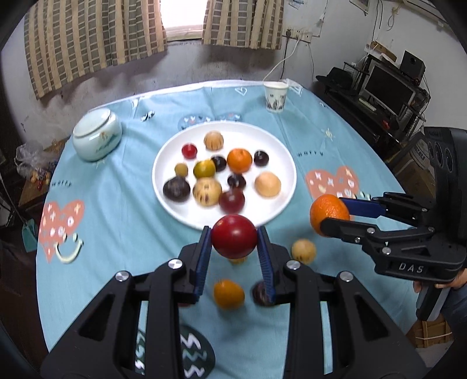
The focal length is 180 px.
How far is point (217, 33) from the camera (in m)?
0.674
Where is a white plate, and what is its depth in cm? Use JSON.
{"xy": [280, 151], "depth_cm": 34.2}
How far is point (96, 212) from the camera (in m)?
0.252
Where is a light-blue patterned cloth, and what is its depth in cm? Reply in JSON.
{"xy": [123, 204], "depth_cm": 27.1}
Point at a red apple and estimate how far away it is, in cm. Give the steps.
Position in the image: (233, 239)
Edge pixels: (216, 250), (252, 222)
Size in pixels = √((252 - 216)² + (250 - 222)²) = 46 px
Physical size ≈ 3.0 cm
Depth = focal length · physical size / size in pixels = 180 · 3.0 / 46 = 11.7 cm
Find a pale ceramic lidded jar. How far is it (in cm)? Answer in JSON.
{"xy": [97, 137], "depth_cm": 29.3}
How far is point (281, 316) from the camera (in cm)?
19.1
